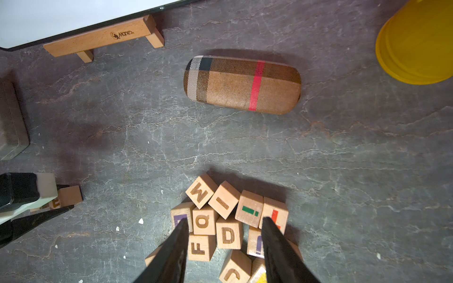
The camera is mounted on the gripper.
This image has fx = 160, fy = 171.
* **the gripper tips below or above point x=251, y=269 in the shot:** above
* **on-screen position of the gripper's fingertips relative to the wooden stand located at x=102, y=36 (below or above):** below
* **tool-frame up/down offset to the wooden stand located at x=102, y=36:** 4.3 inches up
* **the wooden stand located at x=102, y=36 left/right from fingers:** 7.3 inches left
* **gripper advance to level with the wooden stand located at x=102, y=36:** 8.5 inches
